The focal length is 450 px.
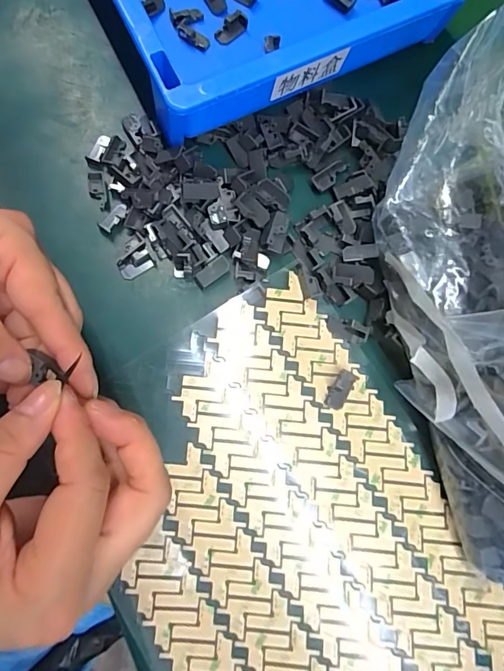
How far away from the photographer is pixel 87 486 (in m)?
0.163

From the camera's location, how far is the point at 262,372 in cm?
26.6

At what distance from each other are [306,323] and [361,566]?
0.127 metres

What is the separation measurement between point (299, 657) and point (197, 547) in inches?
2.76

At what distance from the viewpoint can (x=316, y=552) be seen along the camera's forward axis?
0.267m

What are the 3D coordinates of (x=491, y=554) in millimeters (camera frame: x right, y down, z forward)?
(113, 99, 261)

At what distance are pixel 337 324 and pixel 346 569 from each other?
0.126 metres

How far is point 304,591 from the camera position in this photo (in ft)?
0.869

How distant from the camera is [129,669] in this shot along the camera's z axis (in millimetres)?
633

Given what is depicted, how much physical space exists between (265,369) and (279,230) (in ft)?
0.264

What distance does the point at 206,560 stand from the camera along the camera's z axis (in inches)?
10.14

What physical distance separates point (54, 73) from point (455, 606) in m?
0.390

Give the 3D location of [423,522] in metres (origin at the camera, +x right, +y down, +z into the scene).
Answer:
(0.087, 0.092, 0.275)

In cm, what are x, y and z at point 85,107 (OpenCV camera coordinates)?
(-11.2, -15.5, 26.3)

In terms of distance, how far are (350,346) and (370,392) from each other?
1.09 inches

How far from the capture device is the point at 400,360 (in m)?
0.277

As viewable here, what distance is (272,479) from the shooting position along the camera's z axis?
0.869ft

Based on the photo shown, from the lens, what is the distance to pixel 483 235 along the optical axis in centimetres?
24.5
